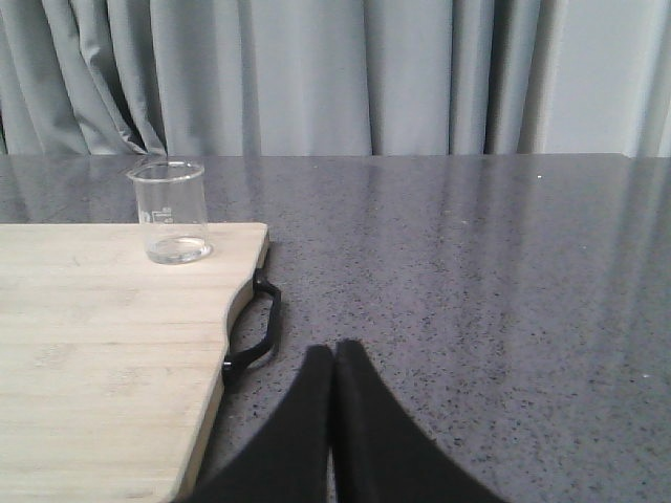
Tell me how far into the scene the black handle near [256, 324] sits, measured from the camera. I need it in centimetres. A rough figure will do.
32
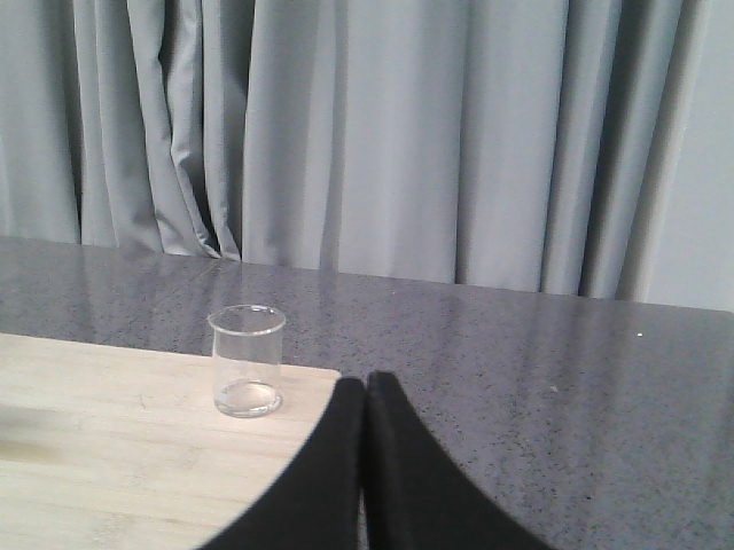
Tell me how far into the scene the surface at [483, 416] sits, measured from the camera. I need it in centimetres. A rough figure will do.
43
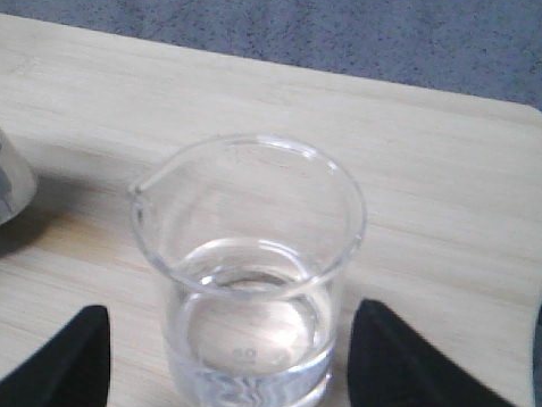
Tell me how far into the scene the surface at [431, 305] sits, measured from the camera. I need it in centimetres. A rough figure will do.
17
